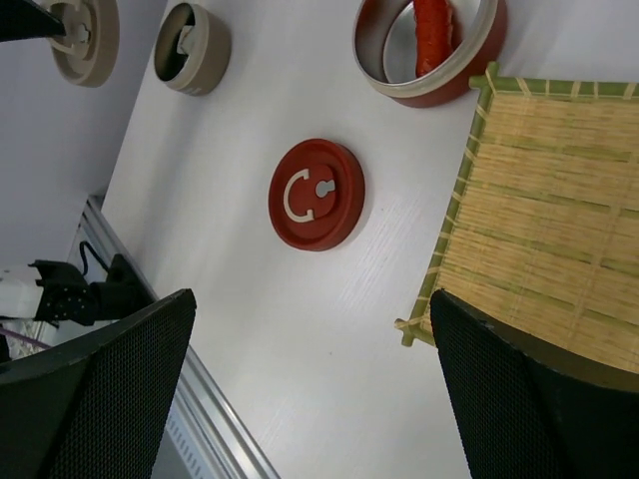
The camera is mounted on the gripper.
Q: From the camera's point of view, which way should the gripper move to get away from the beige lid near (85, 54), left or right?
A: right
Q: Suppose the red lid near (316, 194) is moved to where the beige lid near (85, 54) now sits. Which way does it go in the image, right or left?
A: left
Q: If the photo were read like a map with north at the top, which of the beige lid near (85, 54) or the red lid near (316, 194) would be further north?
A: the beige lid
